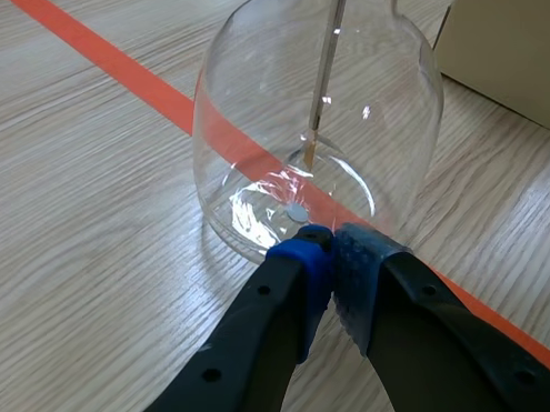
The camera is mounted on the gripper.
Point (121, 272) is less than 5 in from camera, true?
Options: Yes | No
No
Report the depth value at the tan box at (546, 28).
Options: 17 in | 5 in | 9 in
9 in
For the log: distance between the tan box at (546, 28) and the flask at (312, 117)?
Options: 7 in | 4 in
7 in
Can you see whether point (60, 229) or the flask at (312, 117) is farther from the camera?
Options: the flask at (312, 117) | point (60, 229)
point (60, 229)
